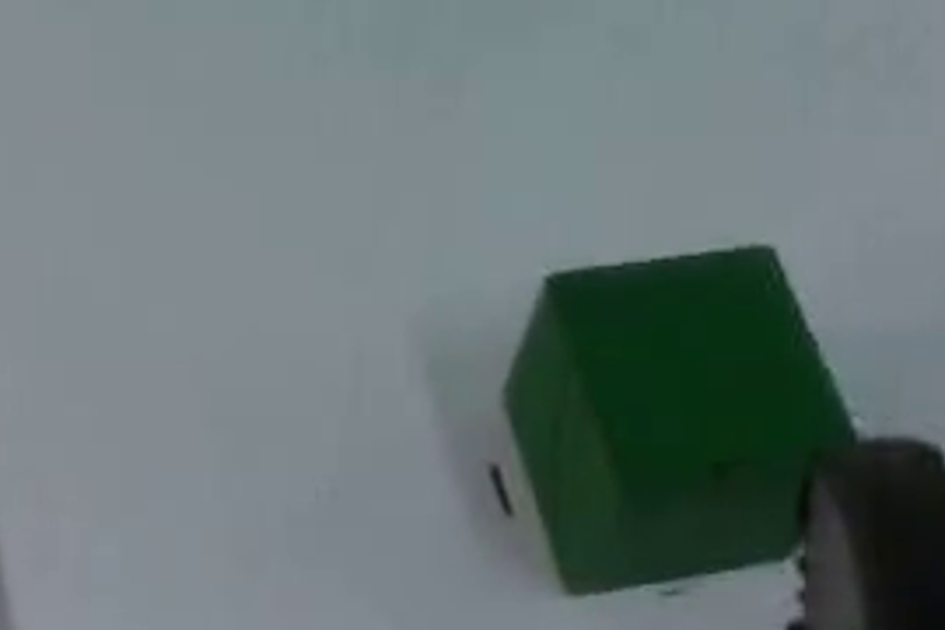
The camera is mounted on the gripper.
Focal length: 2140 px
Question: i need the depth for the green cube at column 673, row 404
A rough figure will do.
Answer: Around 41 cm.

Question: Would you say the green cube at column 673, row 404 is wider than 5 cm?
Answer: Yes.

